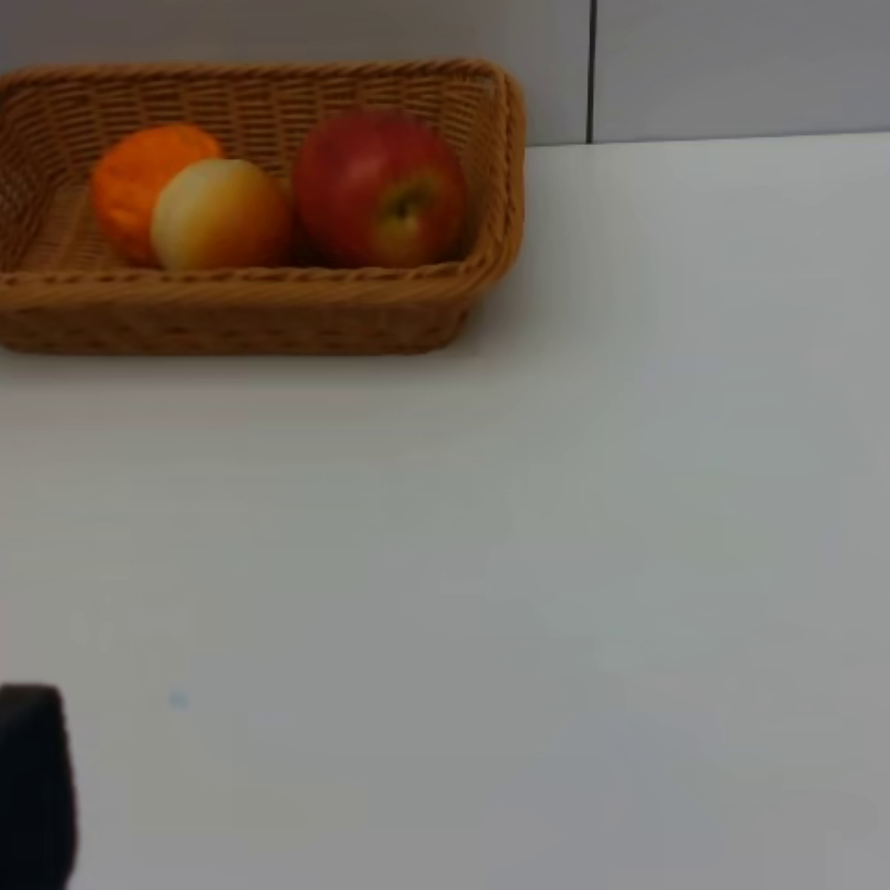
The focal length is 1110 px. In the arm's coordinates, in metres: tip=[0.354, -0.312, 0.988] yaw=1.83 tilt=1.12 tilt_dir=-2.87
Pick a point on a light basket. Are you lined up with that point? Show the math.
Light basket: at (266, 306)
Spot straight below the gripper: below the image
Error right in the image ≈ -0.105 m
Error up in the image ≈ 0.325 m
Image right, in the arm's axes = (cos(yaw), sin(yaw)) = (cos(1.83), sin(1.83)) = (-0.256, 0.967)
Image up, in the arm's axes = (-sin(yaw), cos(yaw)) = (-0.967, -0.256)
Move = error right × image right + error up × image up = -0.105 × (-0.256, 0.967) + 0.325 × (-0.967, -0.256) = (-0.287, -0.185) m
Goal = tip + move = (0.354, -0.312) + (-0.287, -0.185) = (0.067, -0.497) m
Distance to move = √((-0.287)² + (-0.185)²) = 0.341 m
Lined up (within 0.02 m)? 0.341 ≥ 0.02, so no
